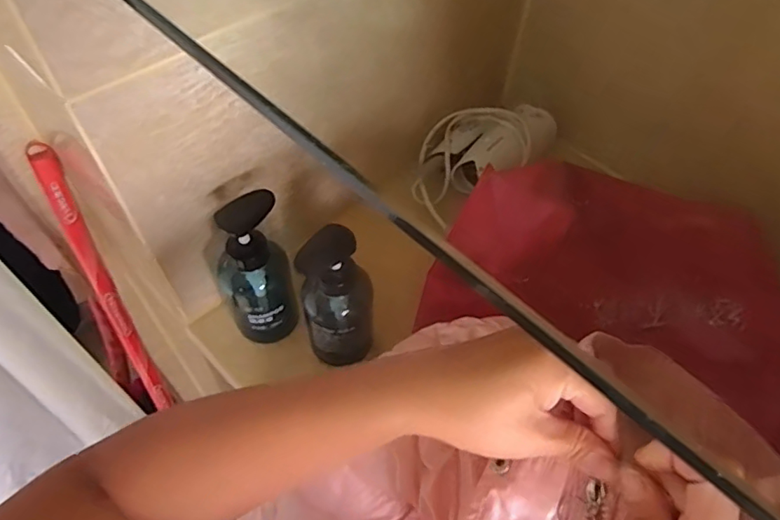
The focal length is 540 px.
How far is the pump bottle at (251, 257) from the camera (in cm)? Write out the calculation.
Edges: (237, 197), (268, 343)
Real span ≈ 13.9 cm
Apparent span = √((268 - 237)² + (343 - 197)²) = 149 px
Distance = focal length × real span / apparent span = 540 × 13.9 / 149 = 50.4 cm
